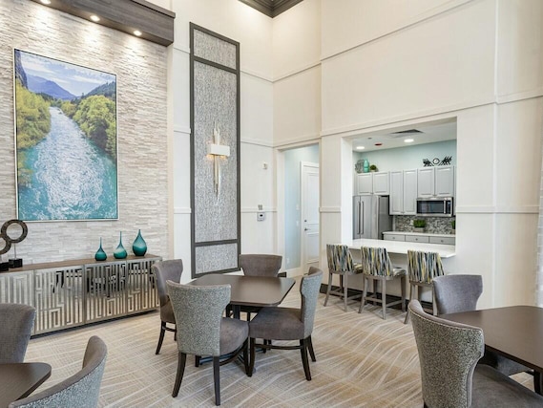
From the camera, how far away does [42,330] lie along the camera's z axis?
11.8 ft

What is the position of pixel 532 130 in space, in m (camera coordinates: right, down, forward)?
(2.78, -0.78, 3.60)

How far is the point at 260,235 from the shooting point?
6.29 metres

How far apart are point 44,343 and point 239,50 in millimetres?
5130

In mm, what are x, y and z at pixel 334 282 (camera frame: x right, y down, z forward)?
(1033, 1287, 5509)

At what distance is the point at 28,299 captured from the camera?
11.5 feet

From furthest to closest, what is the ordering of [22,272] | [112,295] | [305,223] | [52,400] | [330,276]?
[305,223] → [330,276] → [112,295] → [22,272] → [52,400]

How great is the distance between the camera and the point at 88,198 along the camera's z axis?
4.30m

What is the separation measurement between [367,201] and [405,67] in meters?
3.38

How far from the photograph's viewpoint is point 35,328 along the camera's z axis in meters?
3.54

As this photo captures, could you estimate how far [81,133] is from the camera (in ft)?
13.9

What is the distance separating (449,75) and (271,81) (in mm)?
3285

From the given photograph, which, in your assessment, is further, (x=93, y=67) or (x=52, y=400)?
(x=93, y=67)

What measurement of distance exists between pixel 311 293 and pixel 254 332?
58cm

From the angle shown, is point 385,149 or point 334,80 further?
point 385,149

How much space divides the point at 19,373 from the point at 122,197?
3.48 metres

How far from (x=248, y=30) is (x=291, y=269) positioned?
4.63 metres

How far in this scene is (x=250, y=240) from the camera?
20.1 feet

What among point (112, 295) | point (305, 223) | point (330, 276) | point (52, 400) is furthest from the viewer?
point (305, 223)

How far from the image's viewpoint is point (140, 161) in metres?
4.83

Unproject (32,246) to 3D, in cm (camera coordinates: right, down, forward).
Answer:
(-282, 51, 390)

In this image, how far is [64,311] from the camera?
3.73m

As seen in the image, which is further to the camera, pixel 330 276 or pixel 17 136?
pixel 330 276
